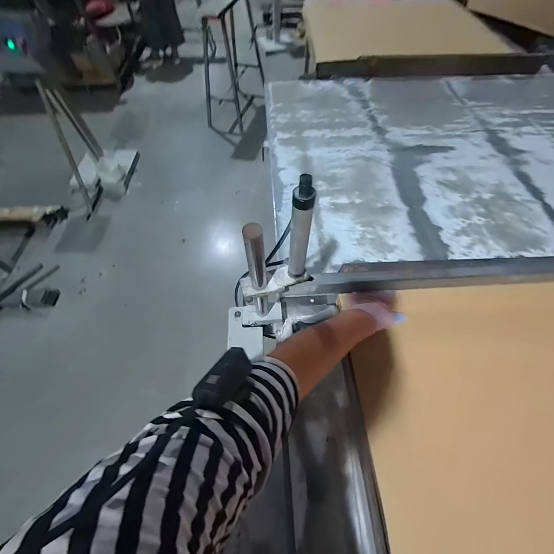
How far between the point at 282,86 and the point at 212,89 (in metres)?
1.456

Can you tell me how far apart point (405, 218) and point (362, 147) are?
0.387 metres

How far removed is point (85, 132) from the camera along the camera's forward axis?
1.815 m

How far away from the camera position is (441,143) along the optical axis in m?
1.017

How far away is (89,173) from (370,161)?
204.8 cm

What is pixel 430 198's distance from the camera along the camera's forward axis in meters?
0.864

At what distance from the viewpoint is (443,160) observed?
3.120 ft

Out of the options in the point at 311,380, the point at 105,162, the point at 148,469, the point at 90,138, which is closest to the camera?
the point at 148,469

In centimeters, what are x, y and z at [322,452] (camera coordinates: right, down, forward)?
(8.8, 34.3, 50.4)

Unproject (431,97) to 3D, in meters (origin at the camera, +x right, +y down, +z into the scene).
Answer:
(0.739, -0.859, 1.233)

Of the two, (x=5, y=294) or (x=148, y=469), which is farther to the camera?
(x=5, y=294)

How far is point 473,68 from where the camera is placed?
4.196 ft

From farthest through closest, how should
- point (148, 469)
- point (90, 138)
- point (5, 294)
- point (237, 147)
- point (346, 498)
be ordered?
1. point (237, 147)
2. point (90, 138)
3. point (5, 294)
4. point (346, 498)
5. point (148, 469)

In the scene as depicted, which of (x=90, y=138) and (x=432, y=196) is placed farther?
(x=90, y=138)

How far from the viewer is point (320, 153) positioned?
98.1cm

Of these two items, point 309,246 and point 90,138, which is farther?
point 90,138

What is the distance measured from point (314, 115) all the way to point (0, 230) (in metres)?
2.345

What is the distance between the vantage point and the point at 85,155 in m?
1.882

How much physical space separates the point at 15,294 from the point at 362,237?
2112 mm

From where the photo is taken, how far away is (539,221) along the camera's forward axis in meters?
0.801

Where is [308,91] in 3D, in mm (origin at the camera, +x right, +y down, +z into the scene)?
(150, -886, 1233)

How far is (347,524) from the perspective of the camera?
45.3 centimetres

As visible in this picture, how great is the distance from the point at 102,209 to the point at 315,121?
1967 mm
